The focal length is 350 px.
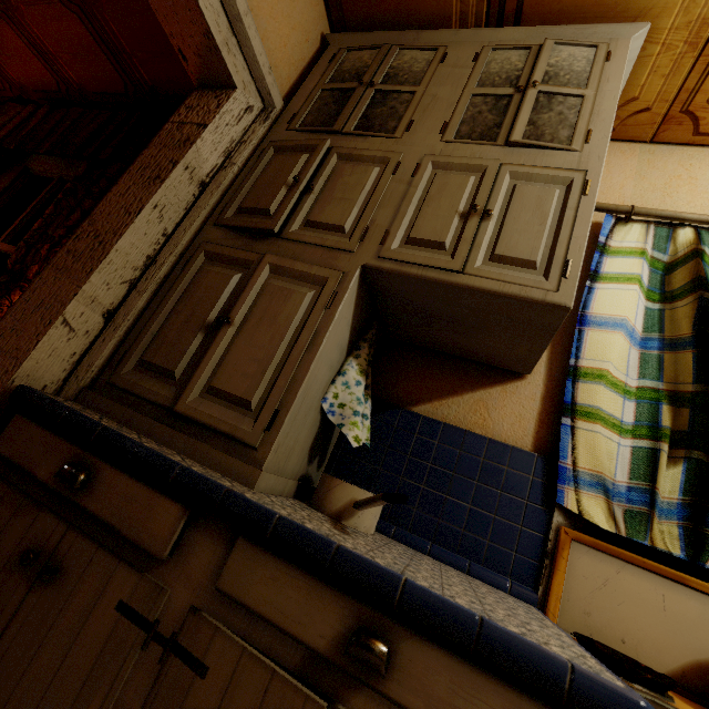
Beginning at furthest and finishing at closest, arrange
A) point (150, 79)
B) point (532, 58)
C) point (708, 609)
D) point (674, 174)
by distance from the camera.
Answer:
1. point (150, 79)
2. point (674, 174)
3. point (532, 58)
4. point (708, 609)

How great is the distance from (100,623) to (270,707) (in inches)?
15.3

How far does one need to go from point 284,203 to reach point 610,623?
165 cm

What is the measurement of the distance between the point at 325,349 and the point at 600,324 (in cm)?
105

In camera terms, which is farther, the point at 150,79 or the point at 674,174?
the point at 150,79

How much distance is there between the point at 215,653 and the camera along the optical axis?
0.63 meters

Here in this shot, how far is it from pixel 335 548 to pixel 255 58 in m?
1.76

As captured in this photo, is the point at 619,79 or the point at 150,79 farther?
the point at 150,79

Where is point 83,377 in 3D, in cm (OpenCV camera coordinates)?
(-87, 7, 114)

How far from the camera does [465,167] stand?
122 centimetres

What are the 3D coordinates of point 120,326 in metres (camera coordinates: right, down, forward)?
(-0.80, -0.10, 1.21)

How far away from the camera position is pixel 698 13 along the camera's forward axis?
132 cm

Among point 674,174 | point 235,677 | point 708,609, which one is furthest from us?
point 674,174

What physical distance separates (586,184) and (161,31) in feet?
8.82

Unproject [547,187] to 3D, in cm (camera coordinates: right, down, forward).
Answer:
(62, -53, 113)

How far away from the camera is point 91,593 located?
0.72 meters

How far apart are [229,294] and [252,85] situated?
0.95m

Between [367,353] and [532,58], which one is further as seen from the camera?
[532,58]

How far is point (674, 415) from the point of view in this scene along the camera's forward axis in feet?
3.95

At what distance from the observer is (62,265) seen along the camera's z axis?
1.17 metres

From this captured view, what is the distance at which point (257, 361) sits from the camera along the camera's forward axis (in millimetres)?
1045

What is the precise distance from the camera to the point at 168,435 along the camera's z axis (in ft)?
3.29

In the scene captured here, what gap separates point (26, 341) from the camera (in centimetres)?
105
